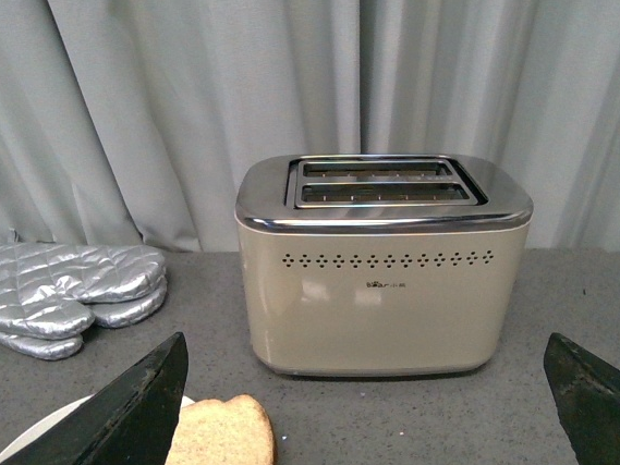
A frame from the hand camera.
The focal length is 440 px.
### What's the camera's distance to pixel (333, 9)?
49.5 cm

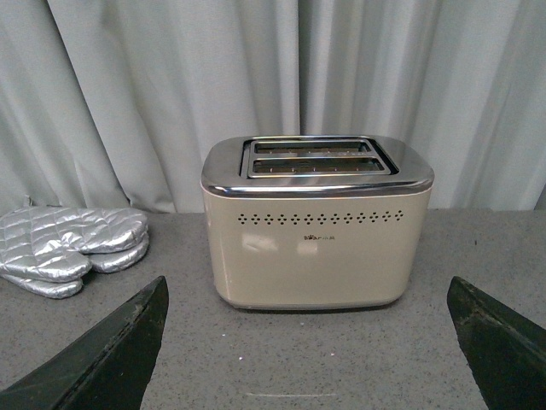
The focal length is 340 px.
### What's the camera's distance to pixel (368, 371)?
36.1 cm

